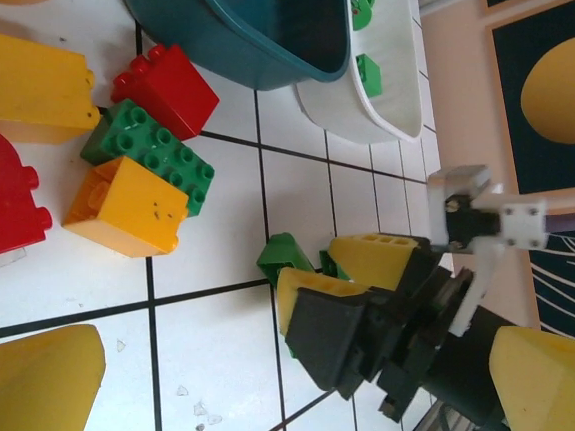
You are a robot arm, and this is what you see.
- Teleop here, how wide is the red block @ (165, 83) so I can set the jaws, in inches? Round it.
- 2 inches or so.
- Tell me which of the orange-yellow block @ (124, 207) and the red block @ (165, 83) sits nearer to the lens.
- That would be the orange-yellow block.
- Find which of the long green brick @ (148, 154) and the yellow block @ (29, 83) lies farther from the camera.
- Probably the long green brick.
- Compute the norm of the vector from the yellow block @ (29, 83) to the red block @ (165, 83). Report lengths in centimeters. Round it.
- Best guess: 6 centimeters.
